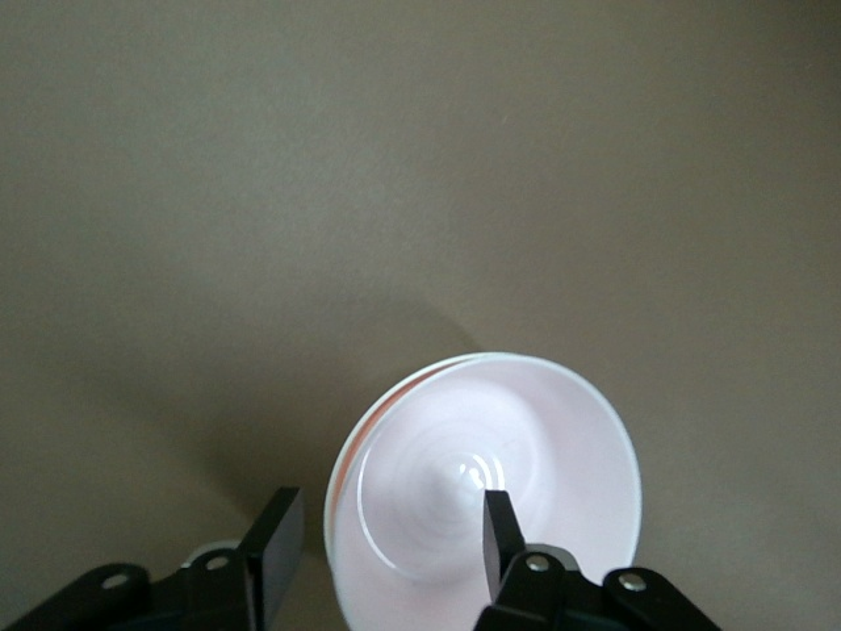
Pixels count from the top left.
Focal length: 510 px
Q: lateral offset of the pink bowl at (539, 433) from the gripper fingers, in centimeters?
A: From here, 5.8 centimeters to the right.
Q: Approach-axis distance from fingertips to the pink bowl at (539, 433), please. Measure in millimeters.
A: About 48 millimeters.
